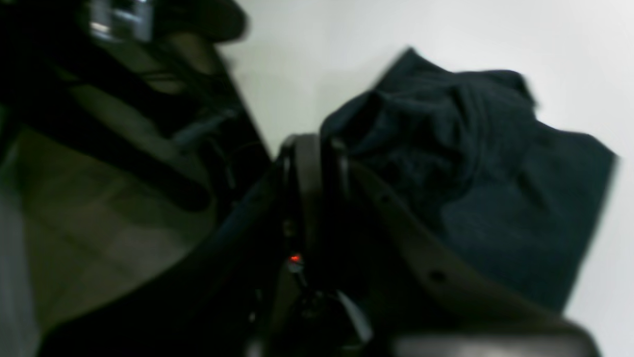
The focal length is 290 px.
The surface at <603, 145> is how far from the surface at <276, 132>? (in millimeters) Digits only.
258
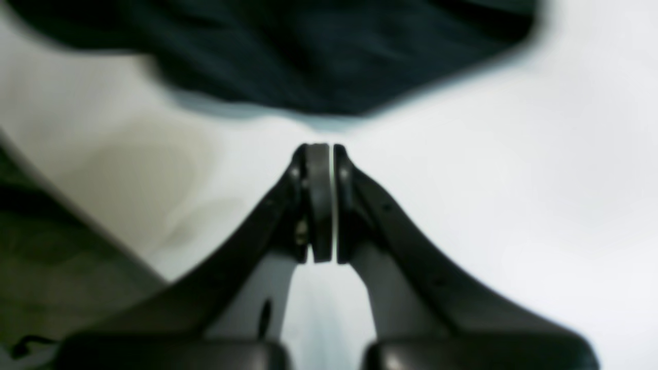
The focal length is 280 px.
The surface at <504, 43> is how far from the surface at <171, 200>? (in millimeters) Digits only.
253
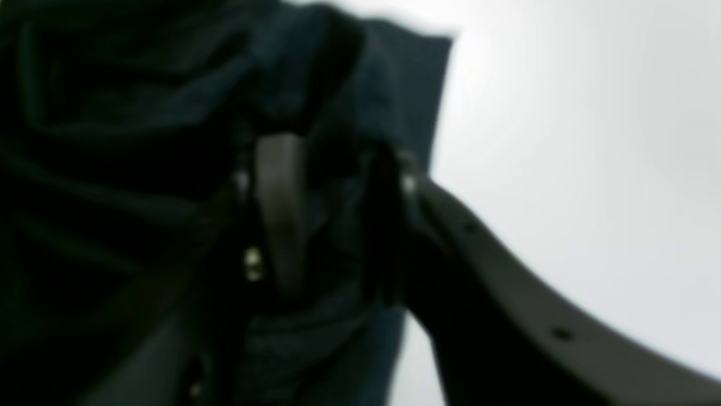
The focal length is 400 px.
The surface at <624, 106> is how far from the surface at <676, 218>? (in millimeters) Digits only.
51
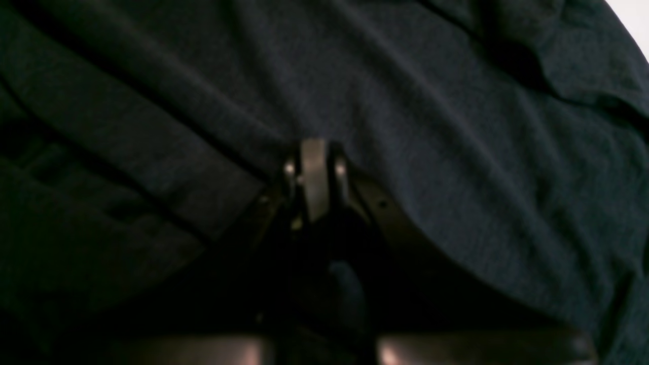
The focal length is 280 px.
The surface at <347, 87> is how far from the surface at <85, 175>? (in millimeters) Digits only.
116
